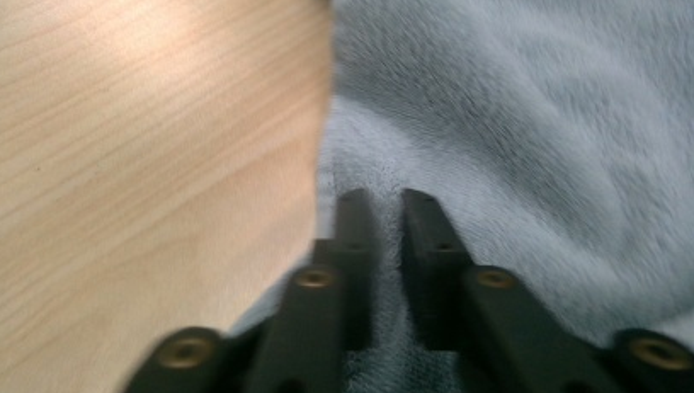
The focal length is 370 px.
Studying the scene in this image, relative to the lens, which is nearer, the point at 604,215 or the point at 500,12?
the point at 604,215

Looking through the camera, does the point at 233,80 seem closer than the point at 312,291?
No

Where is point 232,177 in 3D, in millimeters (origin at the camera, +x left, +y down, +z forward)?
(40, -7, 129)

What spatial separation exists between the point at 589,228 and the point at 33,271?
17.1 centimetres

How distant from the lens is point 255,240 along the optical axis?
0.395 ft

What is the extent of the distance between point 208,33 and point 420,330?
0.481ft

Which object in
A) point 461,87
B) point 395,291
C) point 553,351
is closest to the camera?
point 553,351

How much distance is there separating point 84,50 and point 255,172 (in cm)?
9.0

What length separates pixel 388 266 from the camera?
0.328 feet

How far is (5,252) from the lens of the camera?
110 mm

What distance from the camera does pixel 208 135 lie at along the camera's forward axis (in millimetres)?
135

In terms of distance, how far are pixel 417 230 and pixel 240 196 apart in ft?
0.22

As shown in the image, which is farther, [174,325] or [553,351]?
[174,325]

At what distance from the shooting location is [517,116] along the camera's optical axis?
13.1 cm

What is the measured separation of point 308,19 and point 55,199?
0.12m

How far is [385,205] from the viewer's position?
111 millimetres

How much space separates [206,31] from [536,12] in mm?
156

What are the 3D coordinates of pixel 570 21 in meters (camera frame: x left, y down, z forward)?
(-0.109, -0.085, 0.178)

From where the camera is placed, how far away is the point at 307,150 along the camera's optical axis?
131mm

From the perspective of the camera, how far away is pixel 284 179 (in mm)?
132

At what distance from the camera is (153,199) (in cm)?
12.2

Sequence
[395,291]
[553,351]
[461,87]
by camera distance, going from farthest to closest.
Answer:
[461,87] > [395,291] > [553,351]

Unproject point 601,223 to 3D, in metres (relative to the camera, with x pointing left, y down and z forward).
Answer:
(-0.082, 0.009, 0.118)
